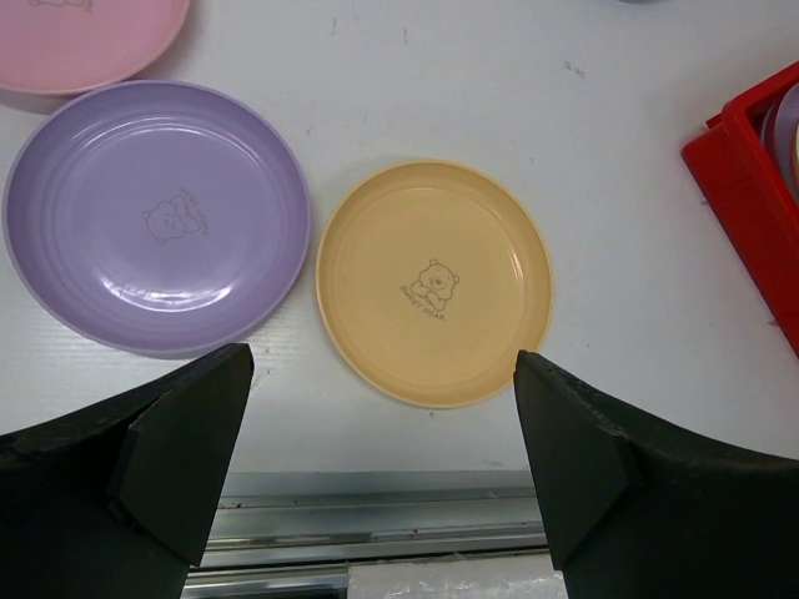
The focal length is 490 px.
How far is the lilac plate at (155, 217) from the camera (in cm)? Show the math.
True size ~ 19.4 cm
Edges: (96, 338), (218, 94)
Size in pixels = sqrt((218 - 96)**2 + (338 - 94)**2) = 273 px
Depth = focal length * true size / size in pixels = 490 * 19.4 / 273 = 34.8 cm
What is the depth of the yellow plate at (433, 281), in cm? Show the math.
True size ~ 19.6 cm
Edges: (359, 374), (507, 193)
Size in pixels = sqrt((507 - 359)**2 + (374 - 193)**2) = 234 px
Depth = focal length * true size / size in pixels = 490 * 19.6 / 234 = 41.0 cm
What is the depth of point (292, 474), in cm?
36.3
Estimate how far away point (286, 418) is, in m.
0.36
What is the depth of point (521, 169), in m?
0.45
